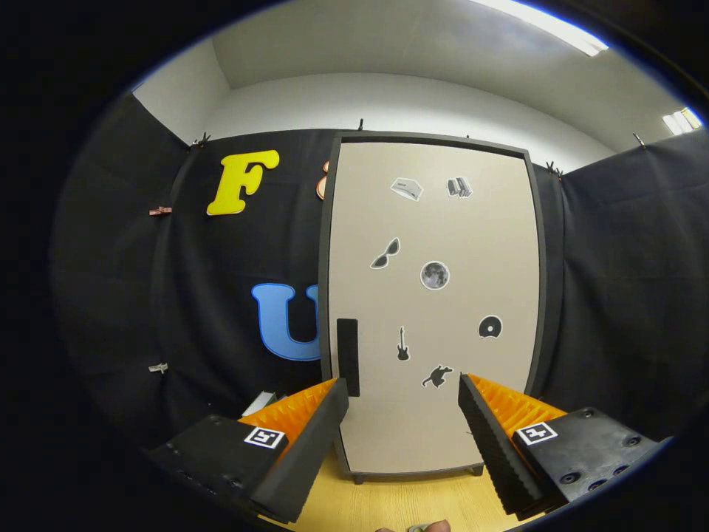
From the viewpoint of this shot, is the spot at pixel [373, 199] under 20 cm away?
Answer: no
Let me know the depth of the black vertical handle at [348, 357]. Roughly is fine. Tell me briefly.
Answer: I'd say 32 cm.
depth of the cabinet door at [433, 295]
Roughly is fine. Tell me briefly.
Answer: 31 cm, roughly.
